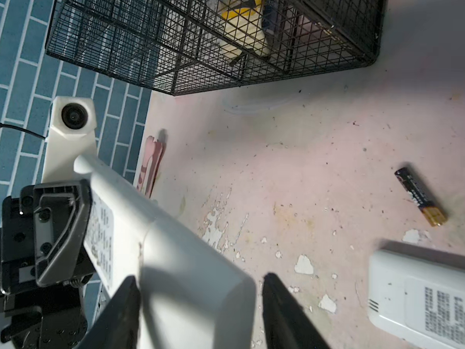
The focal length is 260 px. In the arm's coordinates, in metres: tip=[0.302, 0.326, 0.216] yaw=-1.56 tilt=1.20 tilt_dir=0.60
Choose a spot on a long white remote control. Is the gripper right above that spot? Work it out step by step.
Long white remote control: at (165, 256)
Going straight down, the gripper lands at: (194, 288)
Offset right in the image ~ 0.008 m, after correcting for the viewing angle (in raw pixels, the point is left of the landing spot)
Offset up in the image ~ 0.010 m
Image right, in the arm's axes = (cos(yaw), sin(yaw)) = (cos(-1.56), sin(-1.56)) = (0.011, -1.000)
Image up, in the arm's axes = (-sin(yaw), cos(yaw)) = (1.000, 0.011)
Move = offset right * image right + offset up * image up = 0.008 * (0.011, -1.000) + 0.010 * (1.000, 0.011) = (0.010, -0.008) m
New position = tip + move = (0.302, 0.326) + (0.010, -0.008) = (0.312, 0.318) m
Distance to move = sqrt(0.010**2 + (-0.008)**2) = 0.013 m
Lined up (within 0.02 m)? 0.013 < 0.02, so yes
